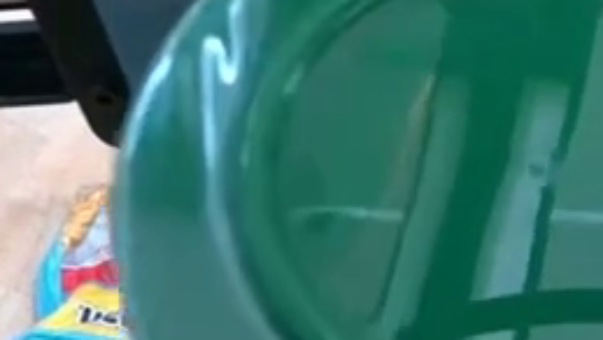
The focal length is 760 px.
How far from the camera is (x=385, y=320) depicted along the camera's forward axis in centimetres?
5.3

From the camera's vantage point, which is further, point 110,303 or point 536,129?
point 110,303

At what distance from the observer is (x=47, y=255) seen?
1.338ft

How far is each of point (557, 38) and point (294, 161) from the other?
0.076ft

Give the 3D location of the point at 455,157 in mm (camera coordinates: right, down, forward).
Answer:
(12, -1, 58)

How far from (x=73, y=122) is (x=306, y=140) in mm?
446

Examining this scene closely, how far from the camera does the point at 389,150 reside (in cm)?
5.8

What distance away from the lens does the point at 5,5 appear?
14.2cm

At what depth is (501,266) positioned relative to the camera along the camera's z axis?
2.12 inches

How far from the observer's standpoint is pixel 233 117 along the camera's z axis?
0.194 ft

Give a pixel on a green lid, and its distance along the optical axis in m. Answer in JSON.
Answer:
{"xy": [543, 248], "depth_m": 0.054}

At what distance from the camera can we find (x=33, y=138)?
0.464 m

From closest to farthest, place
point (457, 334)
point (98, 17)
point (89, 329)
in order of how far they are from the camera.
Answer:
point (457, 334) < point (98, 17) < point (89, 329)

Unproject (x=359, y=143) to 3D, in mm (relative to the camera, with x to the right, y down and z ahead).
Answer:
(5, -2, 59)

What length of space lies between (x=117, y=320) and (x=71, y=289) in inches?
1.32

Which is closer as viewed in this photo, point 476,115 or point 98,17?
point 476,115

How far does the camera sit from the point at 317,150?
0.192 feet
